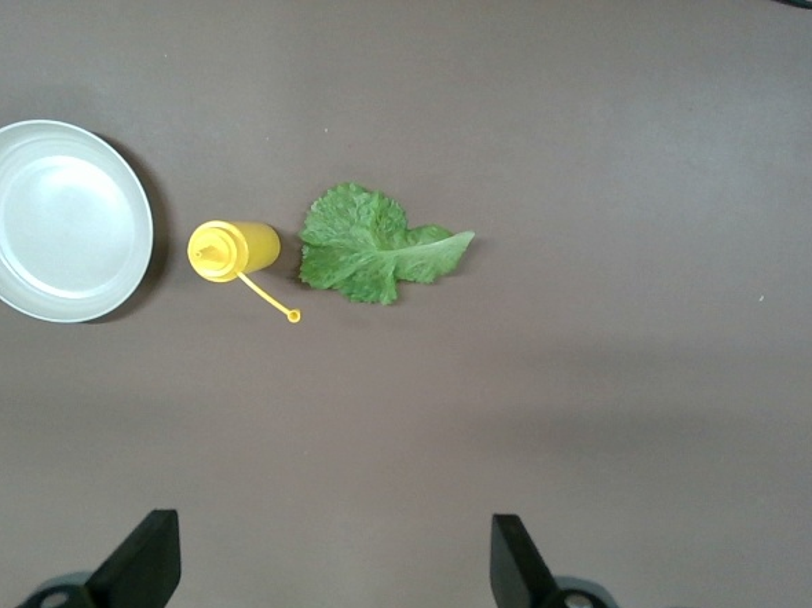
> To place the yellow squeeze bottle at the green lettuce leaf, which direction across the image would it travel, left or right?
Right
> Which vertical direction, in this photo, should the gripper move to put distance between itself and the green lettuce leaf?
Down
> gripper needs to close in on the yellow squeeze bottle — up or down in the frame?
Up
